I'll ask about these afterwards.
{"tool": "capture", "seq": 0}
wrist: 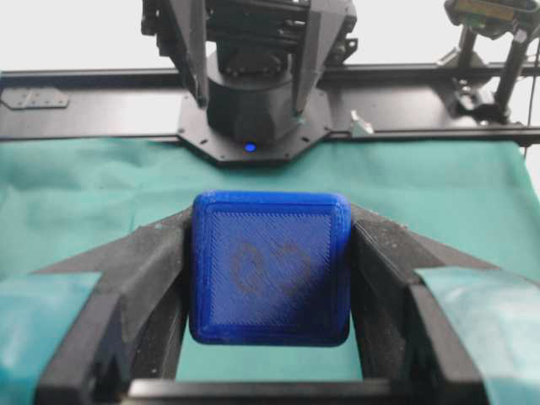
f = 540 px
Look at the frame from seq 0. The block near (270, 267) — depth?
Approx. 144 mm.

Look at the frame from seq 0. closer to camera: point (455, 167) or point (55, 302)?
Point (55, 302).

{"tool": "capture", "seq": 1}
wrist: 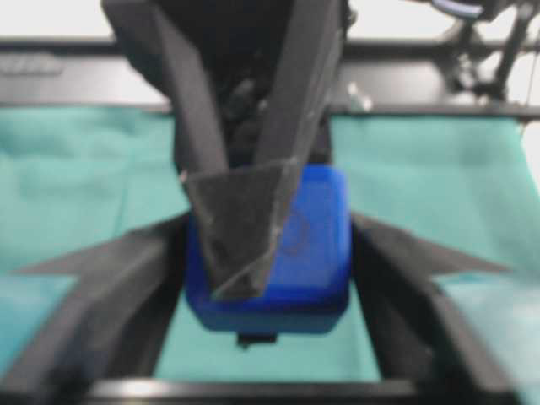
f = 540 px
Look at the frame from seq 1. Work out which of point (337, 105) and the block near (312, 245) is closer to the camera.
The block near (312, 245).

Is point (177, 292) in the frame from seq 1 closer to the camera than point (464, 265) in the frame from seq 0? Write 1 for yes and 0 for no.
0

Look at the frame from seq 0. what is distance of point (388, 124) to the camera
Approx. 747 mm.

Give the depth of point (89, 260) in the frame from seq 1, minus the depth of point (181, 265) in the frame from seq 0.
-36 mm.

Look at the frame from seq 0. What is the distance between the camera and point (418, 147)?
Approx. 695 mm.

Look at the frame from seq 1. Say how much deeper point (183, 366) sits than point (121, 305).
Approx. 357 mm.

